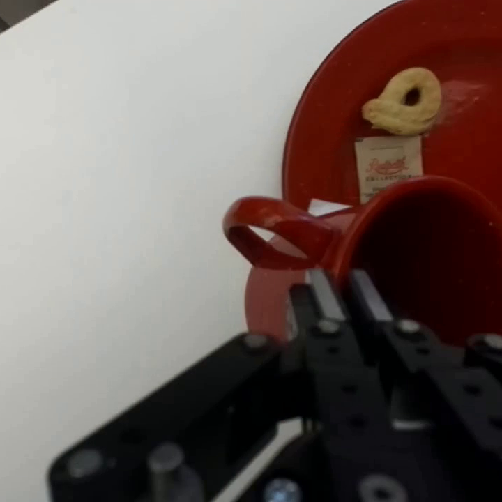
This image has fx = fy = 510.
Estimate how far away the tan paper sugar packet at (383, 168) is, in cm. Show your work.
Physical size ~ 4.2 cm
Endpoints: (357, 171), (421, 164)
Size in pixels = sqrt((421 - 357)**2 + (171 - 164)**2) = 64 px
Distance = focal length * physical size / size in pixels = 510 * 4.2 / 64 = 33.5 cm
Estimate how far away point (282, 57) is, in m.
0.35
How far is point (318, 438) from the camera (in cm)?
9.2
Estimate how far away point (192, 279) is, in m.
0.35
